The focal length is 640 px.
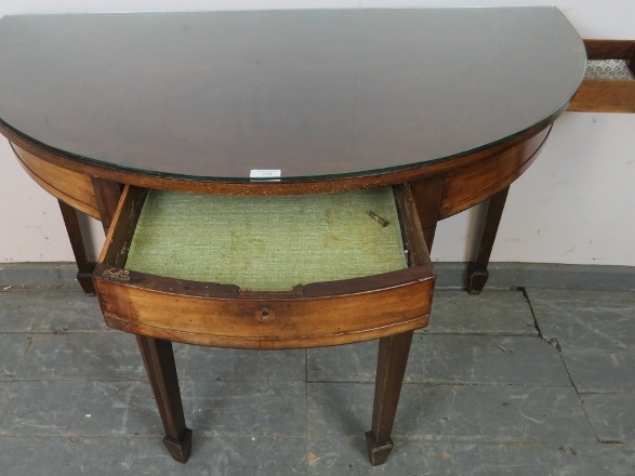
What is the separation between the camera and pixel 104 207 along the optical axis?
1.00 m

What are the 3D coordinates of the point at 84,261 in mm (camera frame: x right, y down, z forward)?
(-603, 60, 1644)

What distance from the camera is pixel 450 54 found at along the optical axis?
1.09m

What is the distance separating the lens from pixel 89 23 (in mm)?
1188

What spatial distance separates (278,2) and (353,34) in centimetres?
20

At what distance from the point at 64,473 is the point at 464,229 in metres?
1.09

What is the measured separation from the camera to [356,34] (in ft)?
3.81

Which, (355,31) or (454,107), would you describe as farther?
(355,31)

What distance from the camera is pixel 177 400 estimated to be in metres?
1.21

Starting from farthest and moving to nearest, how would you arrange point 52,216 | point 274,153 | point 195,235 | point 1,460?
1. point 52,216
2. point 1,460
3. point 195,235
4. point 274,153

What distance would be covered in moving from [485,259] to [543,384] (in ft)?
1.12

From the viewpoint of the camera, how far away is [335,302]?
844 millimetres

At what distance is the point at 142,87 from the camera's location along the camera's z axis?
994 millimetres

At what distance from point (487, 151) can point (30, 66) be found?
74cm

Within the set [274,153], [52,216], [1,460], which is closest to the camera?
[274,153]

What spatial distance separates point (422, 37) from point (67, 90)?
0.61 m

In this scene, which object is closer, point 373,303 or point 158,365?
point 373,303

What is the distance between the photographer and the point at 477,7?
126cm

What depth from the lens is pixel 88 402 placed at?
1417mm

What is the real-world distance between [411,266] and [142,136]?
1.36 feet

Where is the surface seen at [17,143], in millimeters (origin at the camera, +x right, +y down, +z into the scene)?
(-435, -137, 917)

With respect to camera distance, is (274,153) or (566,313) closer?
(274,153)

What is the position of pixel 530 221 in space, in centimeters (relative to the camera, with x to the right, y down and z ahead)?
(54, -4, 165)
